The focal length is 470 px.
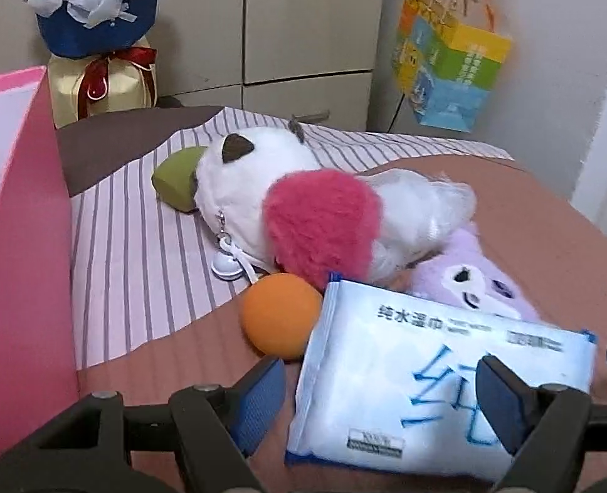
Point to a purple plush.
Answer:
(472, 288)

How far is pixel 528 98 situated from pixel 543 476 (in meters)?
0.761

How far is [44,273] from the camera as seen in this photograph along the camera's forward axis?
190 mm

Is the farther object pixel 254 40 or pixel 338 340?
pixel 254 40

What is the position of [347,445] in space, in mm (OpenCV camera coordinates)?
(15, 77, 169)

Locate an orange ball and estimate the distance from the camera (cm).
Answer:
[279, 312], 20.6 cm

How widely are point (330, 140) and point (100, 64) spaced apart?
1.455ft

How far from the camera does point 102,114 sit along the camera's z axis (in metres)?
0.503

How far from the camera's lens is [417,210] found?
250 millimetres

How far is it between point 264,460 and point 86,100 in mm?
667

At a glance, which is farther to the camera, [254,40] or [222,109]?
[254,40]

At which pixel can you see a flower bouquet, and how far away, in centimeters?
(97, 7), 53.4 centimeters

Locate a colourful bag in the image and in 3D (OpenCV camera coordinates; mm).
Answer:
(448,63), at (224, -296, 685)

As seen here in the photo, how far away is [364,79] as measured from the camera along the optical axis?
113.3 cm

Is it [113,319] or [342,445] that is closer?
[342,445]

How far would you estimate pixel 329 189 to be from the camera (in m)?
0.216

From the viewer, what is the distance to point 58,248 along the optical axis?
240 millimetres

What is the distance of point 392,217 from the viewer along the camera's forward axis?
0.246m

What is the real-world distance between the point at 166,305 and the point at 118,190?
5.26 inches

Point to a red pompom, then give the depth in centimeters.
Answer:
(319,213), 21.4 centimeters

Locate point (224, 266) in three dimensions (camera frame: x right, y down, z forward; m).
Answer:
(-0.045, 0.011, 0.266)

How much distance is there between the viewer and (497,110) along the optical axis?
0.759 metres

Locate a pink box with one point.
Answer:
(14,270)
